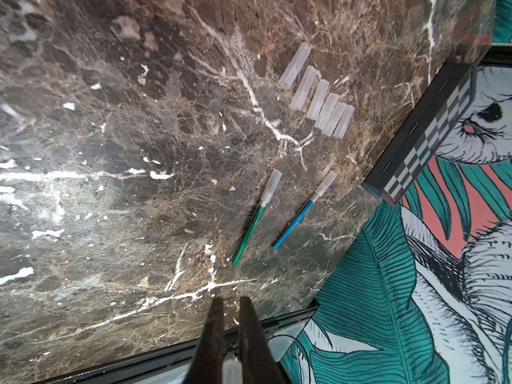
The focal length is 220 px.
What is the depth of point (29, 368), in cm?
21.4
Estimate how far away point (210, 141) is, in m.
0.20
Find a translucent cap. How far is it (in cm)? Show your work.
Position in the image: (276, 175)
Endpoints: (263, 203), (278, 171)
Span in the image = sqrt((278 - 263)^2 + (203 - 171)^2) = 35 px
Real span ≈ 4.3 cm
Depth = focal length * real span / span in the image = 220 * 4.3 / 35 = 27.0 cm
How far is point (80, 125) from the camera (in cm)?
14.7
